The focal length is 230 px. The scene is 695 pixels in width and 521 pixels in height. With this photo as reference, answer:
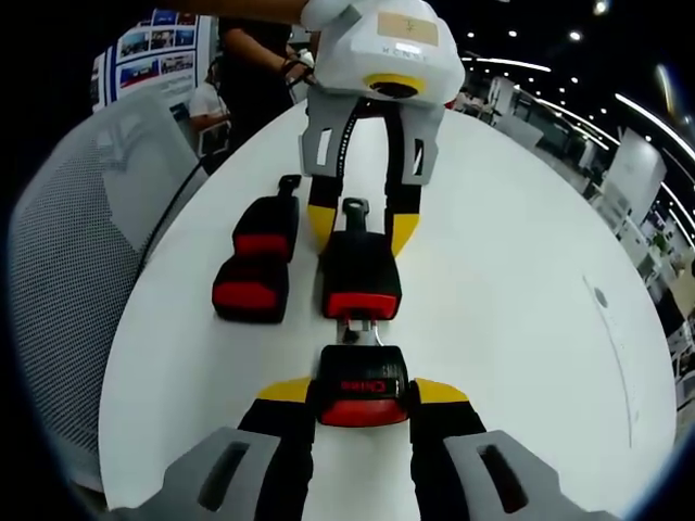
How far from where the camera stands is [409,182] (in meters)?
0.162

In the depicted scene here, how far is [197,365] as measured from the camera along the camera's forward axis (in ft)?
0.400

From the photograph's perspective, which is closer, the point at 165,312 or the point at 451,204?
the point at 165,312

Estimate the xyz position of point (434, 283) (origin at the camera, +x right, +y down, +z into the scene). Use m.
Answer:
(0.068, 0.013, 0.190)

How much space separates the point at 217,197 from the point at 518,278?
370 mm

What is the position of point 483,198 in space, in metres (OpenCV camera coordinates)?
(0.203, -0.111, 0.312)

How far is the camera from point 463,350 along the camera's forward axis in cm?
15.1

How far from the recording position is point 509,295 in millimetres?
189

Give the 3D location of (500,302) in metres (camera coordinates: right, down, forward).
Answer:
(0.135, 0.031, 0.183)

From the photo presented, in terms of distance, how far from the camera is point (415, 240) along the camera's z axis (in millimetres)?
224

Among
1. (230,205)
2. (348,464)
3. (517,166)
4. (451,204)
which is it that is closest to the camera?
(348,464)

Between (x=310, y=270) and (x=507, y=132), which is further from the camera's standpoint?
(x=507, y=132)

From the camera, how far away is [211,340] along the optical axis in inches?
5.35

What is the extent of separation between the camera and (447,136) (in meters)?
0.548

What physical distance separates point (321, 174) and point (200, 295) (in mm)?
136

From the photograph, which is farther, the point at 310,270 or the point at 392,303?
the point at 310,270

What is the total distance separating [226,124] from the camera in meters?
1.483

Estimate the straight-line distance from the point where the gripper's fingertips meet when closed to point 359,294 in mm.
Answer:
48

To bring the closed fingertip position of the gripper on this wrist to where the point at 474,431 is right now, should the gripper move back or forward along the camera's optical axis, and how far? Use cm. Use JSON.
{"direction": "back", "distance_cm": 7.1}

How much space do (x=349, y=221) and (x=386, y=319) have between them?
0.103 m

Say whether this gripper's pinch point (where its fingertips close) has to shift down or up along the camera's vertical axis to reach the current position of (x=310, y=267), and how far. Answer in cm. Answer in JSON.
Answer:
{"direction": "up", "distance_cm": 6.3}

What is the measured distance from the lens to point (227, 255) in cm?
18.7

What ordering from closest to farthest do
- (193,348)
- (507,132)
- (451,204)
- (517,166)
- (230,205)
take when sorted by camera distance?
1. (193,348)
2. (230,205)
3. (451,204)
4. (517,166)
5. (507,132)

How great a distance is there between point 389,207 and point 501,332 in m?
0.141

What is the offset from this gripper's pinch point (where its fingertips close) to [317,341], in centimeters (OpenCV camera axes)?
(-2.9, -1.3, 2.2)

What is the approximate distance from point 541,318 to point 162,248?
0.404 m

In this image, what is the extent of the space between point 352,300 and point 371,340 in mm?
30
